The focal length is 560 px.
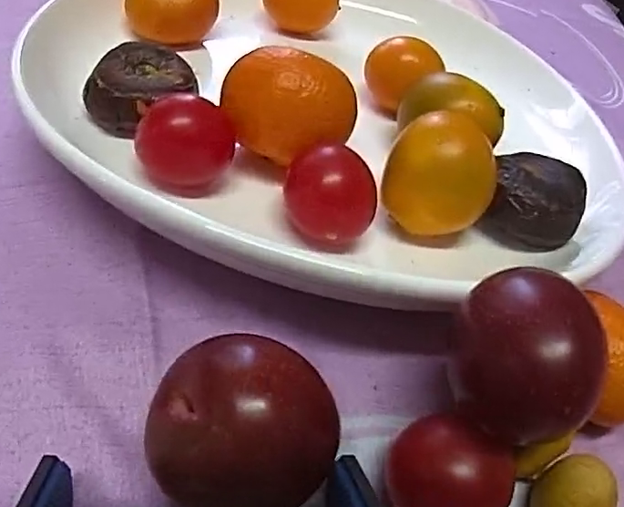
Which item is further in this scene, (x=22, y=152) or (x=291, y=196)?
(x=22, y=152)

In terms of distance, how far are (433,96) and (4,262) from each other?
15.7cm

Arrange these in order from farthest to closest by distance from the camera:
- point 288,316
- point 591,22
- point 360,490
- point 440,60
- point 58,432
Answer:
point 591,22 > point 440,60 > point 288,316 > point 58,432 > point 360,490

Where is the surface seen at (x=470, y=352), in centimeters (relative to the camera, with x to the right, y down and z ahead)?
(3.3, 1.9, 11.1)

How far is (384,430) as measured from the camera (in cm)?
14.2

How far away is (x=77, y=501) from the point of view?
11.1cm

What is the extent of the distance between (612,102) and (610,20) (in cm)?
21.5

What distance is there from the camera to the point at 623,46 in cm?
42.5

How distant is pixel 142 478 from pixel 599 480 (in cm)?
11.6

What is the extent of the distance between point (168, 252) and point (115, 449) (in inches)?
2.56

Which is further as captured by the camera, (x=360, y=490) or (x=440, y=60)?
(x=440, y=60)

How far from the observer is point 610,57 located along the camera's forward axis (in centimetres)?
39.2

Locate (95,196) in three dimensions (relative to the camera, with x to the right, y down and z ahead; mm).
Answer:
(-71, -20, 177)

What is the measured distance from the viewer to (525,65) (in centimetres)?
27.9

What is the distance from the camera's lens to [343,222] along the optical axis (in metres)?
0.16

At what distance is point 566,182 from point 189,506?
0.540 feet

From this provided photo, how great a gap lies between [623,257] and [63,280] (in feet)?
0.75

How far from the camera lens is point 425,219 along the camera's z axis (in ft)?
0.57

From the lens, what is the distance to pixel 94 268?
15.7 cm

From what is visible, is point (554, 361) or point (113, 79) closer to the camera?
point (554, 361)

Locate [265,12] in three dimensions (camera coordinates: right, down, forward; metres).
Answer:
(-0.020, -0.133, 0.288)

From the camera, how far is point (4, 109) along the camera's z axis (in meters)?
0.20

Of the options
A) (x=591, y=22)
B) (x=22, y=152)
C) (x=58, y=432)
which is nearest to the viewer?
(x=58, y=432)
